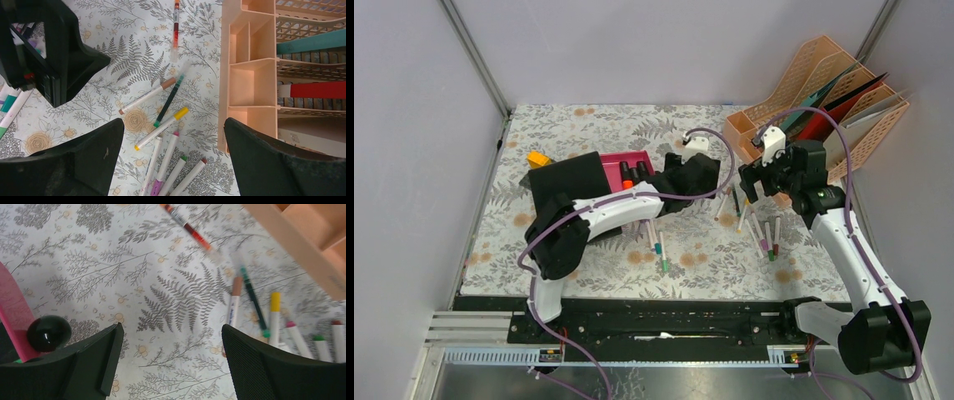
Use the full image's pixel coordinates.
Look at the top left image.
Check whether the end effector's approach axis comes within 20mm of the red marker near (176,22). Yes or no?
no
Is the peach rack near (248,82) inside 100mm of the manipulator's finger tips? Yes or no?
no
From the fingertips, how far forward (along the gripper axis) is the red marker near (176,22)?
11in in the pointing direction.
